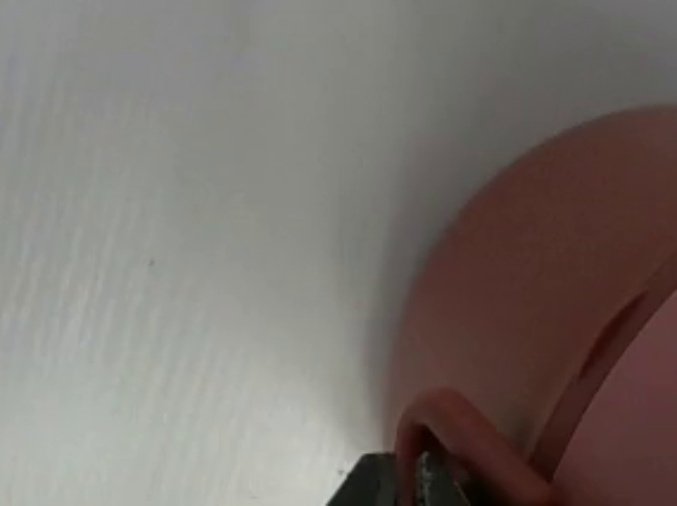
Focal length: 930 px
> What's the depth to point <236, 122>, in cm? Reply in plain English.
Around 21.0 cm.
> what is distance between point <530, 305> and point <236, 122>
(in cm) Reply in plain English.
Roughly 8.1 cm in a straight line.
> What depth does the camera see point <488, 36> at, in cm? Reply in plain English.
Close to 21.9 cm.
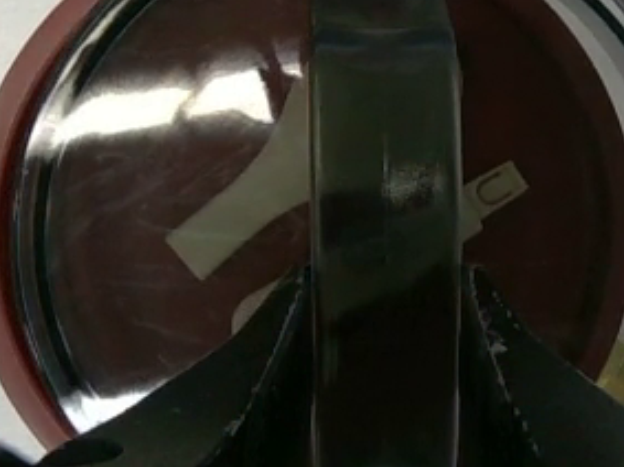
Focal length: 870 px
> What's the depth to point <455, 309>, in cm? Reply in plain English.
Around 13.7 cm.
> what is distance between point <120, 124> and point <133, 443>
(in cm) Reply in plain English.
Roughly 10.7 cm in a straight line.
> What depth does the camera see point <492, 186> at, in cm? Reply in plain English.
Close to 19.1 cm.
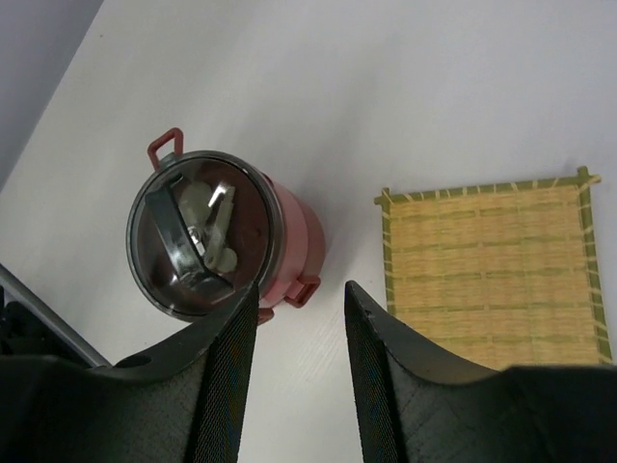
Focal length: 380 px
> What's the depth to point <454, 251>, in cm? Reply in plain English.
Around 42.2 cm.
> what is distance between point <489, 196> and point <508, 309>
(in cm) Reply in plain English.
Roughly 12.4 cm in a straight line.
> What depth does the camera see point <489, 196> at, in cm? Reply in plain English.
Close to 41.4 cm.
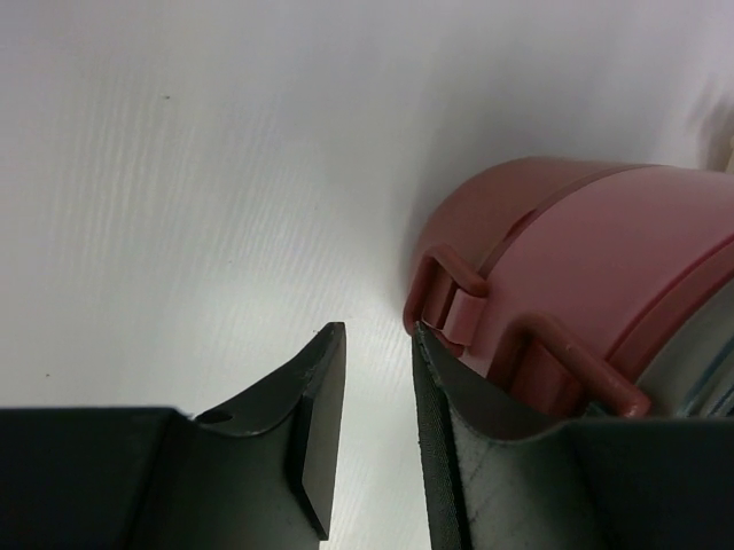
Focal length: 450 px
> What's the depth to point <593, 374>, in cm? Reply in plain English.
Around 9.2 cm.
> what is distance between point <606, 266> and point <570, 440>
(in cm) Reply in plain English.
Roughly 9.7 cm in a straight line.
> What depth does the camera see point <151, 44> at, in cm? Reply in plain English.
Close to 19.9 cm.
